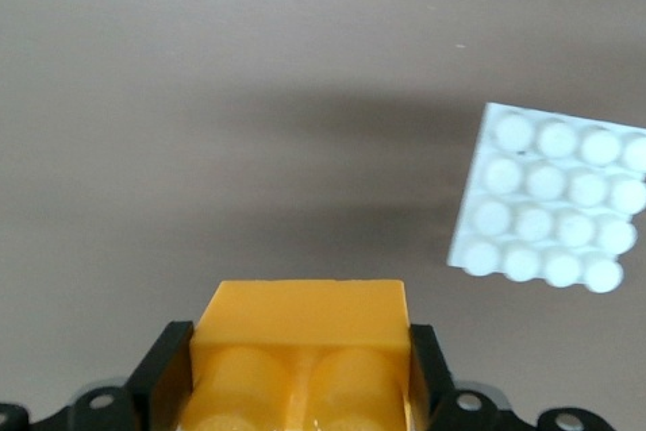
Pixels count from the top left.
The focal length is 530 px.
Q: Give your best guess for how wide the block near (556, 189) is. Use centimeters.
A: It's about 12.3 centimeters across.
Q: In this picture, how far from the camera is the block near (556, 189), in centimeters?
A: It's roughly 36.7 centimeters from the lens.
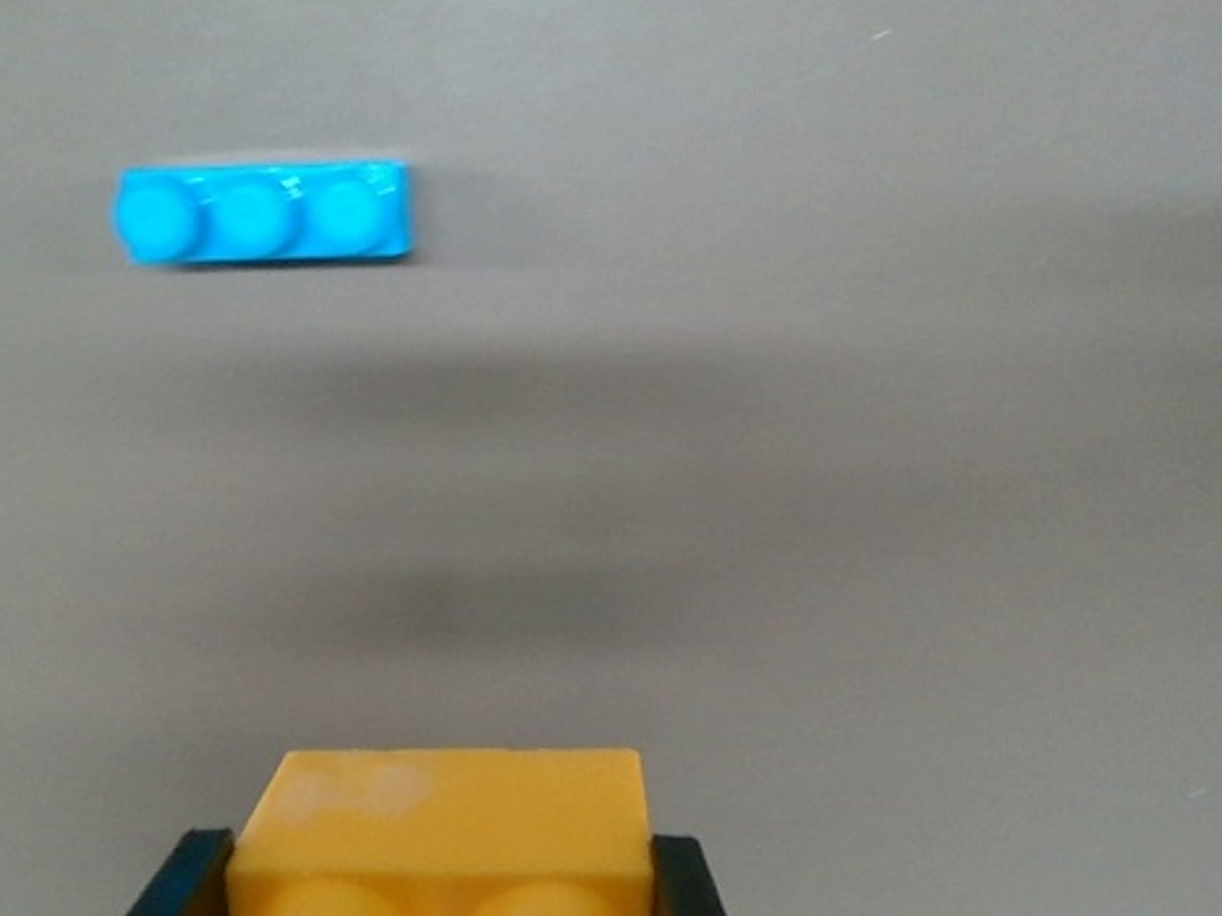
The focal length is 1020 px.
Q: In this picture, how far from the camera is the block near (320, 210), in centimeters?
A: It's roughly 33.3 centimeters from the lens.
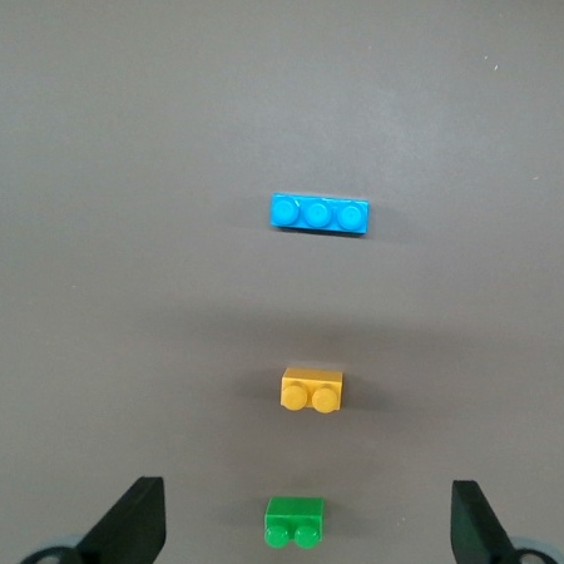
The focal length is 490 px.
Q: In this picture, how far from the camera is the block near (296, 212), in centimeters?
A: It's roughly 46.3 centimeters from the lens.
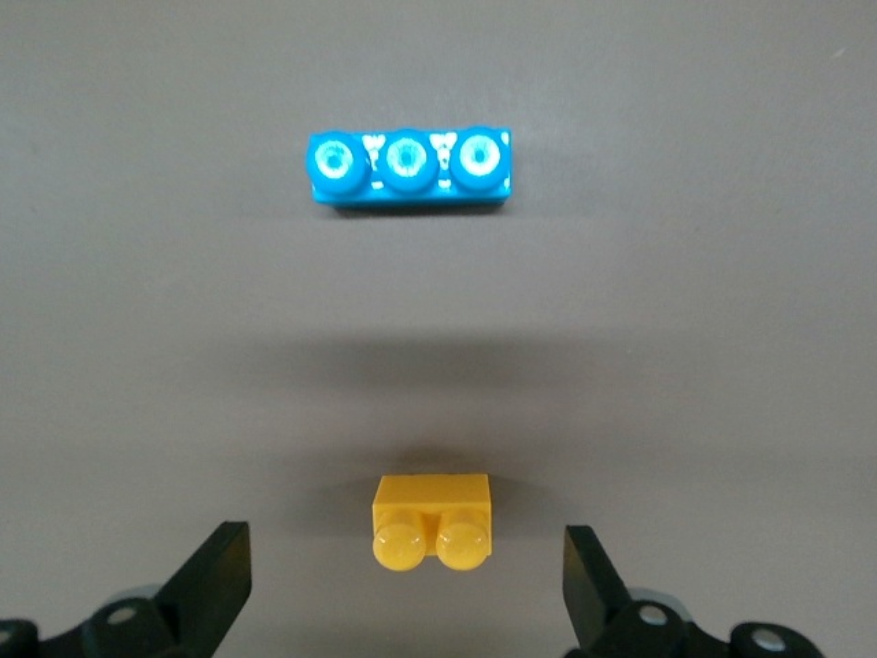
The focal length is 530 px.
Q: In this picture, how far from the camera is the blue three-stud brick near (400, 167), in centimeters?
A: It's roughly 23.3 centimeters from the lens.
